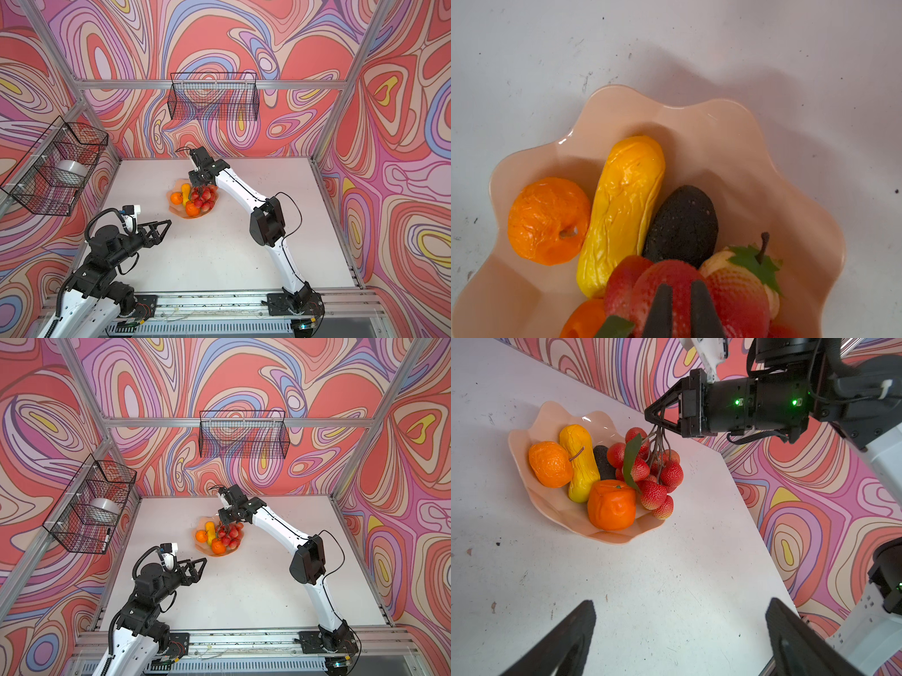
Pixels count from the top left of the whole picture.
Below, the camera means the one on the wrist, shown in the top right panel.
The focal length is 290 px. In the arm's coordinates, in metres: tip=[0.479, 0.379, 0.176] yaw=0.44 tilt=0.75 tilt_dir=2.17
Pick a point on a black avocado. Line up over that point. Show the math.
Black avocado: at (682, 225)
Going straight down, the gripper lands at: (699, 255)
Error right in the picture: about -0.011 m
Error up in the picture: about 0.019 m
Picture right, in the arm's axes = (cos(yaw), sin(yaw)) = (cos(0.44), sin(0.44)) = (0.905, 0.426)
Picture up, in the arm's axes = (-sin(yaw), cos(yaw)) = (-0.426, 0.905)
Move = error right * picture right + error up * picture up = -0.011 * (0.905, 0.426) + 0.019 * (-0.426, 0.905) = (-0.018, 0.013) m
Target = tip + move = (0.479, 0.379) + (-0.018, 0.013) = (0.461, 0.392) m
Length of the move = sqrt((-0.018)^2 + 0.013^2) = 0.022 m
Lined up before moving (within 0.02 m)? 0.022 >= 0.02, so no
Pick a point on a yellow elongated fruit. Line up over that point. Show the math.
Yellow elongated fruit: at (622, 211)
Going straight down, the gripper lands at: (699, 255)
Error right in the picture: about -0.054 m
Error up in the picture: about 0.028 m
Picture right, in the arm's axes = (cos(yaw), sin(yaw)) = (cos(0.44), sin(0.44)) = (0.905, 0.426)
Picture up, in the arm's axes = (-sin(yaw), cos(yaw)) = (-0.426, 0.905)
Move = error right * picture right + error up * picture up = -0.054 * (0.905, 0.426) + 0.028 * (-0.426, 0.905) = (-0.061, 0.002) m
Target = tip + move = (0.479, 0.379) + (-0.061, 0.002) = (0.418, 0.381) m
Length of the move = sqrt((-0.061)^2 + 0.002^2) = 0.061 m
Lined up before moving (within 0.02 m)? 0.061 >= 0.02, so no
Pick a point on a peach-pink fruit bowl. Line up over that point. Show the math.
Peach-pink fruit bowl: at (705, 129)
Going straight down, the gripper lands at: (699, 255)
Error right in the picture: about 0.007 m
Error up in the picture: about 0.084 m
Picture right, in the arm's axes = (cos(yaw), sin(yaw)) = (cos(0.44), sin(0.44)) = (0.905, 0.426)
Picture up, in the arm's axes = (-sin(yaw), cos(yaw)) = (-0.426, 0.905)
Move = error right * picture right + error up * picture up = 0.007 * (0.905, 0.426) + 0.084 * (-0.426, 0.905) = (-0.029, 0.079) m
Target = tip + move = (0.479, 0.379) + (-0.029, 0.079) = (0.450, 0.458) m
Length of the move = sqrt((-0.029)^2 + 0.079^2) = 0.084 m
Lined up before moving (within 0.02 m)? 0.084 >= 0.02, so no
